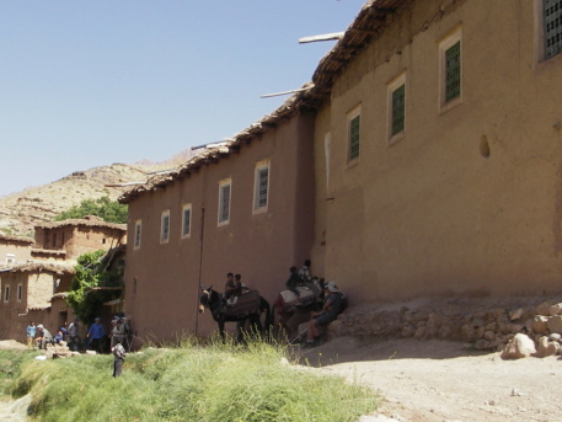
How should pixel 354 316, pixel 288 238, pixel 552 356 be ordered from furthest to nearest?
pixel 288 238, pixel 354 316, pixel 552 356

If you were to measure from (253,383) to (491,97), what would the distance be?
521 centimetres

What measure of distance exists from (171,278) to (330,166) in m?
10.0

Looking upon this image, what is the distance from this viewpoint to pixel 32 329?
3311 cm

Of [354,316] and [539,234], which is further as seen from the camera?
[354,316]

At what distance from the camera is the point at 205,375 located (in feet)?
31.4

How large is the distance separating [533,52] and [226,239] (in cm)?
1248

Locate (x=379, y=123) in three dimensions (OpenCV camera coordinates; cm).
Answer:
(178, -158, 1393)

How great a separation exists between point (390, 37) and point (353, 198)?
3.10m

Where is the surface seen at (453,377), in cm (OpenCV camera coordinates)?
(179, 173, 806)

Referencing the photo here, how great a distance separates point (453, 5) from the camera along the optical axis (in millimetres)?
11511

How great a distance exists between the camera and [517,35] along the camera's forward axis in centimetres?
982

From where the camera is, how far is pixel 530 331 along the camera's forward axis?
8519mm

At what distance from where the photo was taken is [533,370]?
761 cm

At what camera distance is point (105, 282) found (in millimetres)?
30405

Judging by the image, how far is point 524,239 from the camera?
369 inches

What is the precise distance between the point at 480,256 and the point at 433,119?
103 inches

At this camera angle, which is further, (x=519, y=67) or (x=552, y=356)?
(x=519, y=67)

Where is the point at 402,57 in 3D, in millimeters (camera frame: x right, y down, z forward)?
(2079, -2631, 13173)

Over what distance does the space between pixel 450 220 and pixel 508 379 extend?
399 cm

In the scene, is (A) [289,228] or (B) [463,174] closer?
(B) [463,174]

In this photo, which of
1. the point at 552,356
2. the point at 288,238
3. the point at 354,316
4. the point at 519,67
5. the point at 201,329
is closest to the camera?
the point at 552,356

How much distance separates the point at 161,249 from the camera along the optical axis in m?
25.9
